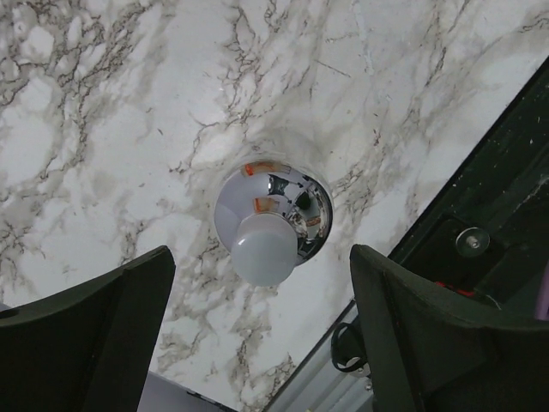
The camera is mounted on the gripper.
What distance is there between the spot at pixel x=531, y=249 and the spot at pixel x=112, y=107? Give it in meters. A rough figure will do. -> 0.40 meters
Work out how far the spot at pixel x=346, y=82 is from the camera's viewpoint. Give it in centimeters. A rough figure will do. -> 27 centimeters
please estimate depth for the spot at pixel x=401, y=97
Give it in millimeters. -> 274 millimeters
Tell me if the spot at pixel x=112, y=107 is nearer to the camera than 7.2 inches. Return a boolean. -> false
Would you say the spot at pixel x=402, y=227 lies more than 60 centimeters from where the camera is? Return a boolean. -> false
